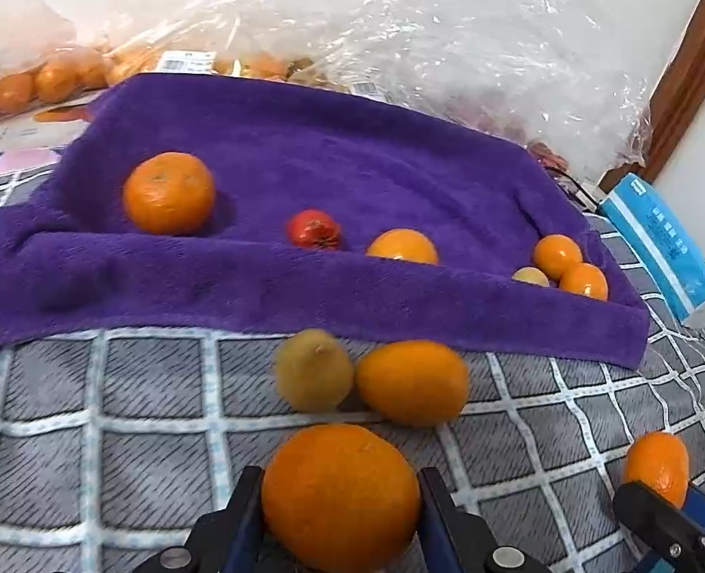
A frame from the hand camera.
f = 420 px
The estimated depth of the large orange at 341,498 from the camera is 87 millimetres.
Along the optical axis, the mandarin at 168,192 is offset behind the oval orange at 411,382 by 25 millimetres.
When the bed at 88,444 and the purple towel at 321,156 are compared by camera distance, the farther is the purple towel.
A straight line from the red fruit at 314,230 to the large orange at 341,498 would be 121 millimetres long.
